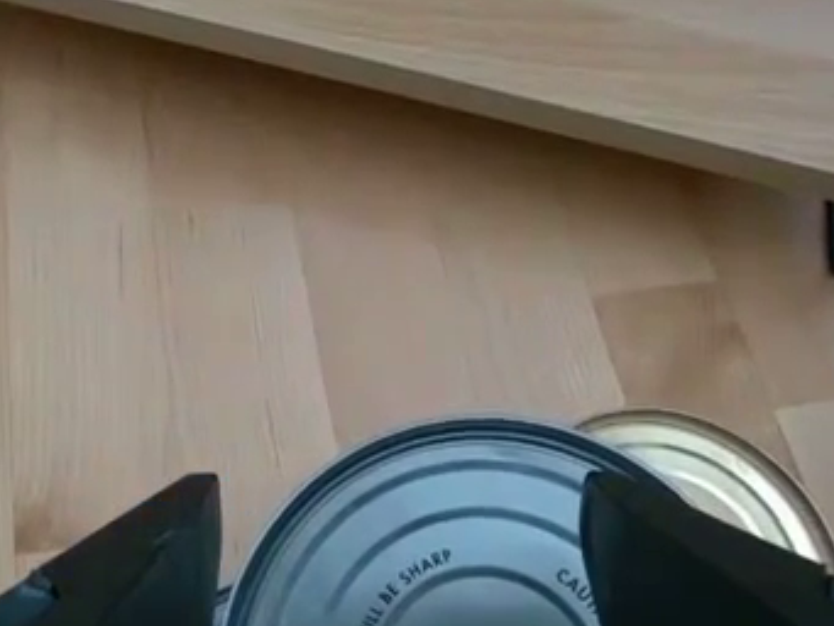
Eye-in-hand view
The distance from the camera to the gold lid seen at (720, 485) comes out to twenty centimetres.
